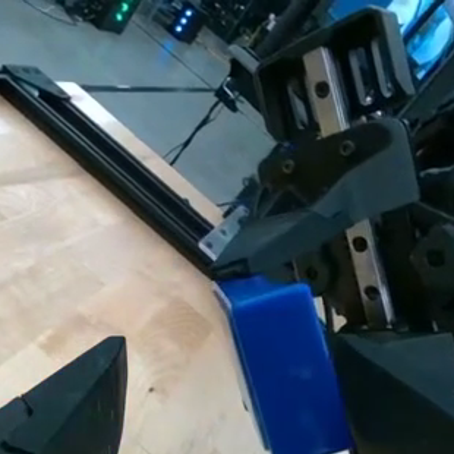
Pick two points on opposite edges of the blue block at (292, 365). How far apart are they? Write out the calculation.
Real span ≈ 1.7 cm
Edge pixels: (241, 378), (328, 356)
Span in the image = √((328 − 241)² + (378 − 356)²) = 90 px
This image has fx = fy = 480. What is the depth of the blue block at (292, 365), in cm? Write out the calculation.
Distance from the camera = focal length × real span / span in the image = 480 × 1.7 / 90 = 9.1 cm
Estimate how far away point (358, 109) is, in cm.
17.7
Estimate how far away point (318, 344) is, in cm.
9.1
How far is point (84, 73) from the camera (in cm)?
329.5
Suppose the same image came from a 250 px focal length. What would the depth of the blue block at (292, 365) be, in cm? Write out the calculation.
Distance from the camera = focal length × real span / span in the image = 250 × 1.7 / 90 = 4.7 cm
